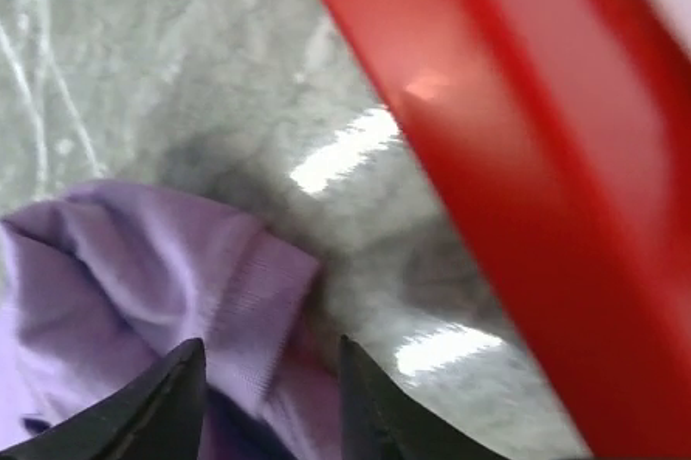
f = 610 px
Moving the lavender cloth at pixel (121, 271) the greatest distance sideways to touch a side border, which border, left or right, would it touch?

Right

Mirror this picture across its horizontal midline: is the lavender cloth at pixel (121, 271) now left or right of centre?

Left

